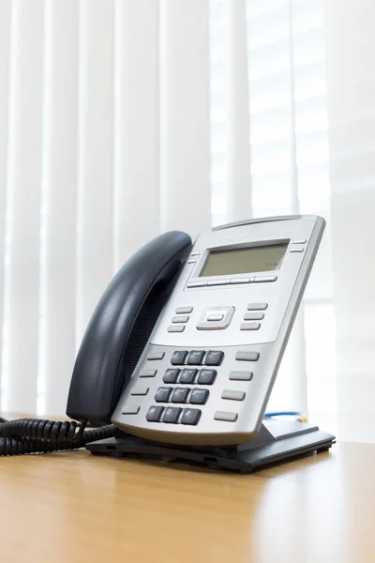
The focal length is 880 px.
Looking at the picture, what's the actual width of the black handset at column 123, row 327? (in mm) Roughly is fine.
55mm

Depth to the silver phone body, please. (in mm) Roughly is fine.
750mm

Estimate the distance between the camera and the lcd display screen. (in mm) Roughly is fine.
818mm

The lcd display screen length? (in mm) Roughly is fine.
77mm

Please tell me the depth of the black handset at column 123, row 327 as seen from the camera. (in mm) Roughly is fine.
809mm

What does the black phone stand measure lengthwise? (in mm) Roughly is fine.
210mm

